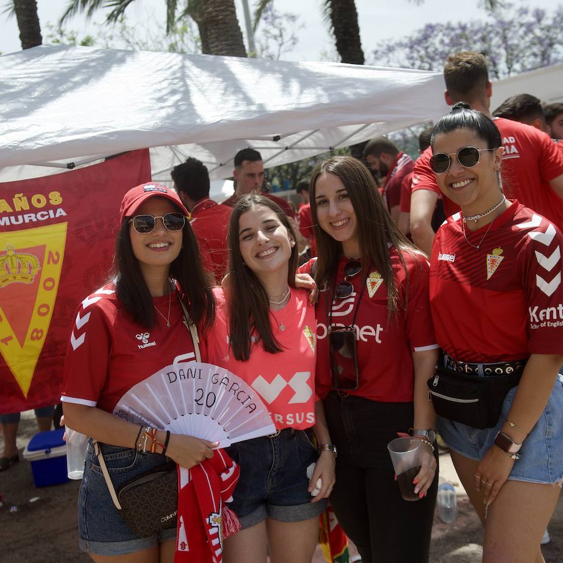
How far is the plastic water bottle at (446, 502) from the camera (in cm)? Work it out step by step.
Edge pixels: (446, 482), (446, 523)
Real size ~ 23.4 cm
Size in pixels = 523 - 482 = 41 px
Focal length ~ 640 px
Depth = focal length * real size / size in pixels = 640 * 23.4 / 41 = 365.3 cm
